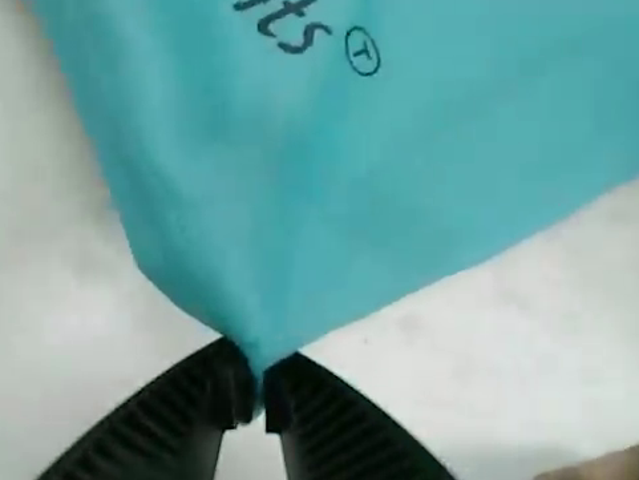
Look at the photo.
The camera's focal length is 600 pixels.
Input: How far back from the lens is the surface at (540, 313)? Use inches. Number only.
Output: 8
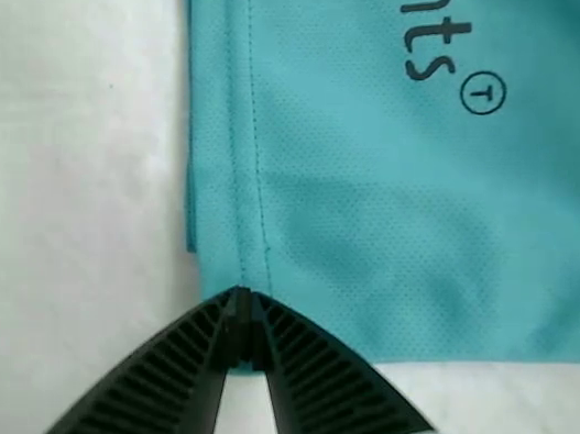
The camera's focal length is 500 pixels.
Input: How far back from the lens is the surface at (515, 209)? Use inches. Number only.
Output: 5
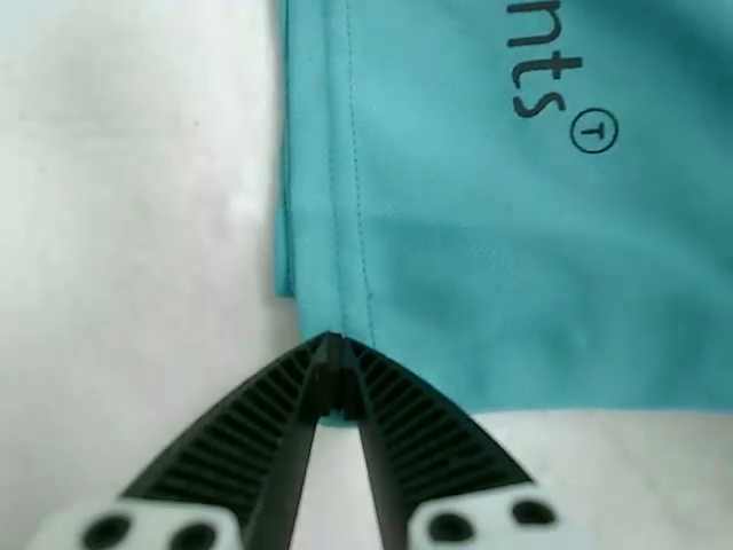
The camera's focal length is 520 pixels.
Input: How far back from the lens is the surface at (577, 159)? Use inches. Number only.
Output: 5
